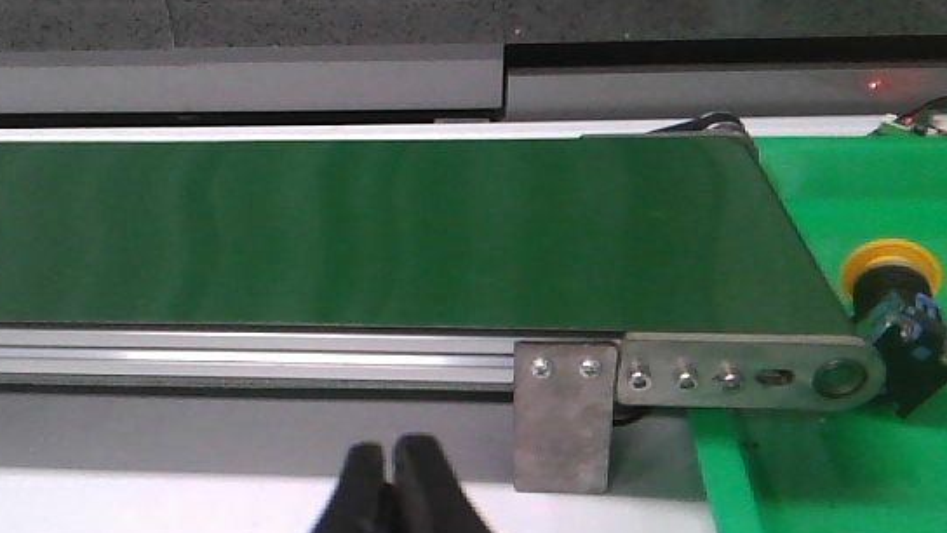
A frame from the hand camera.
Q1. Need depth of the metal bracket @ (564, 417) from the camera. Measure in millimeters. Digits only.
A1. 300

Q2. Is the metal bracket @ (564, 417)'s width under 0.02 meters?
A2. Nope

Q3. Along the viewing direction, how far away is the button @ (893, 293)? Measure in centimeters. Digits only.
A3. 33.7

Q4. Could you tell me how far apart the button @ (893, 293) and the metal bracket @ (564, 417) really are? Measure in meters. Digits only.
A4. 0.147

